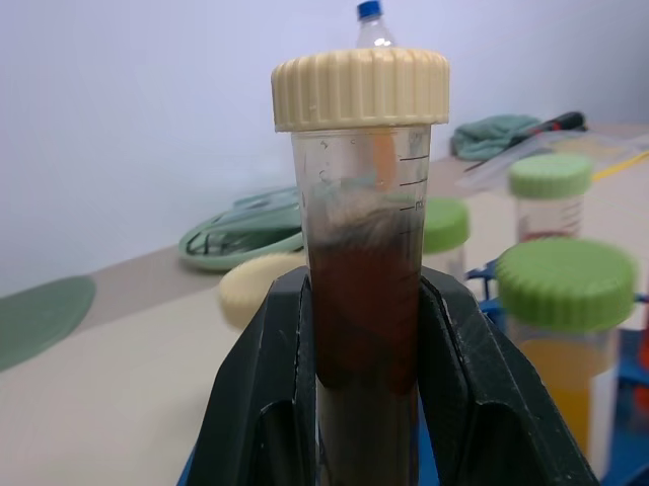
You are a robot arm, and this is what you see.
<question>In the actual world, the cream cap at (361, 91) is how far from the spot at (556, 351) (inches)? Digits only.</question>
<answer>3.7</answer>
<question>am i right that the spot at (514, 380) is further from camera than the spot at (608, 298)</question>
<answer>Nope</answer>
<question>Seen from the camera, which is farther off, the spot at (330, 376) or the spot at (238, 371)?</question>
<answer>spot at (330, 376)</answer>
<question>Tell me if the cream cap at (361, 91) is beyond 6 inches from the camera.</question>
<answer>Nope</answer>
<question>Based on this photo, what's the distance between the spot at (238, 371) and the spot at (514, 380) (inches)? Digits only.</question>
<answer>1.7</answer>
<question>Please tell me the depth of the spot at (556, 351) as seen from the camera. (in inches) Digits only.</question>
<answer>4.4</answer>
